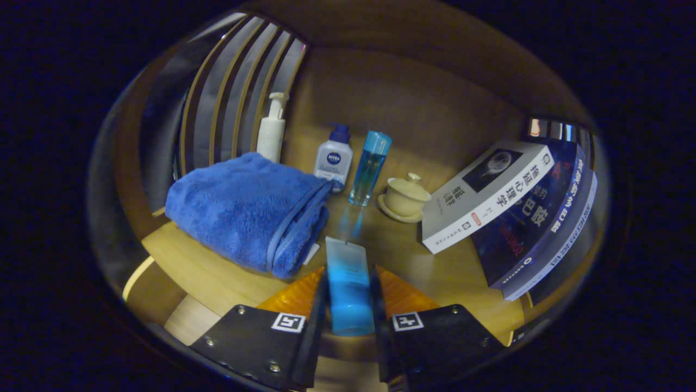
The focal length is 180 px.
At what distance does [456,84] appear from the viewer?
0.755ft

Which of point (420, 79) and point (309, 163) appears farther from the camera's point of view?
point (309, 163)

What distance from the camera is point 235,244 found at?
11.5cm

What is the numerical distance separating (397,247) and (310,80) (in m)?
0.392

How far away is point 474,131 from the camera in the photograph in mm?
270

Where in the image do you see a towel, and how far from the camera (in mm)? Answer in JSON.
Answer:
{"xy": [247, 212], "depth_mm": 127}

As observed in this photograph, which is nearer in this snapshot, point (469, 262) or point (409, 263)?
point (409, 263)

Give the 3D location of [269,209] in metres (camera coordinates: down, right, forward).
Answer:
(0.006, -0.069, 0.137)

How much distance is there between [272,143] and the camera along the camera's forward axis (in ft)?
0.865

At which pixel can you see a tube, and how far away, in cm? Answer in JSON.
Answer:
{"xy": [349, 286], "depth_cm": 11.9}

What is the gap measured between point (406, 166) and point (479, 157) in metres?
0.157

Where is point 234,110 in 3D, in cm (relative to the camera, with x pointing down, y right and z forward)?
(-14.9, -16.7, 17.5)

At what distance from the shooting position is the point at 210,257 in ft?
0.415

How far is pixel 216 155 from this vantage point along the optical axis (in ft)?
0.606

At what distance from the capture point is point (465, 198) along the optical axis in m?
0.217

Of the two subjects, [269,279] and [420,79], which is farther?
[420,79]

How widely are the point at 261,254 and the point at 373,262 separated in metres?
0.124

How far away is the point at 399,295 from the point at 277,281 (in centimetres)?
10.7

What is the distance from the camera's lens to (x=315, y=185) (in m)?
0.207
